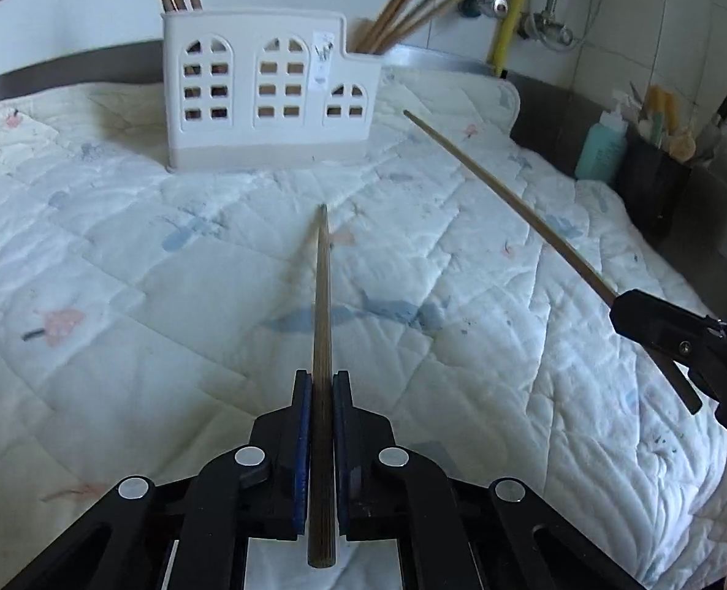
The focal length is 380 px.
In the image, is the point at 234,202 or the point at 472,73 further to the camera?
the point at 472,73

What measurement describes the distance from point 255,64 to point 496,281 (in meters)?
0.243

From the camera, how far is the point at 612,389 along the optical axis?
0.179 meters

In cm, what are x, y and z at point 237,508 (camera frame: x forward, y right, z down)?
(6.3, -2.4, 4.3)

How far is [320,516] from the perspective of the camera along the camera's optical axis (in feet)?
0.286

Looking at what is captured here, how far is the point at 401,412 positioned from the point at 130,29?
1.575ft

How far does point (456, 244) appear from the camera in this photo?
0.862ft

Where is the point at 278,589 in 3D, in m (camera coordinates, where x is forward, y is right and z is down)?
(0.092, -0.024, 0.095)

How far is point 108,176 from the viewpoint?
0.267m

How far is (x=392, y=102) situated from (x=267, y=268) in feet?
1.140

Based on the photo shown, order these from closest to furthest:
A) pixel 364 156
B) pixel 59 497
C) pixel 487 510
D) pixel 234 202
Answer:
pixel 487 510 → pixel 59 497 → pixel 234 202 → pixel 364 156

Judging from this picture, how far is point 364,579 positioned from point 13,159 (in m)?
0.513

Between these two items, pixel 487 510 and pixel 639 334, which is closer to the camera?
pixel 487 510

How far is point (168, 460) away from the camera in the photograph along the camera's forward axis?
11.8cm

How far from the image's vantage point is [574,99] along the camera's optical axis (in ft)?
1.778

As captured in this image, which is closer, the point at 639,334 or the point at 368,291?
the point at 639,334

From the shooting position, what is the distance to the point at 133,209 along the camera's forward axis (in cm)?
23.4

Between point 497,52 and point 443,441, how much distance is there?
22.14 inches

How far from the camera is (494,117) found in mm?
514

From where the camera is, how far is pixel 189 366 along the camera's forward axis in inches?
5.94

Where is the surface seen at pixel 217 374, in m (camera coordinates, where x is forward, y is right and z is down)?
(0.152, -0.062, 0.034)

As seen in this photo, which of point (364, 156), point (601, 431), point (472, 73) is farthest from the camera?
point (472, 73)

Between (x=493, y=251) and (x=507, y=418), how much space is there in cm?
13.9
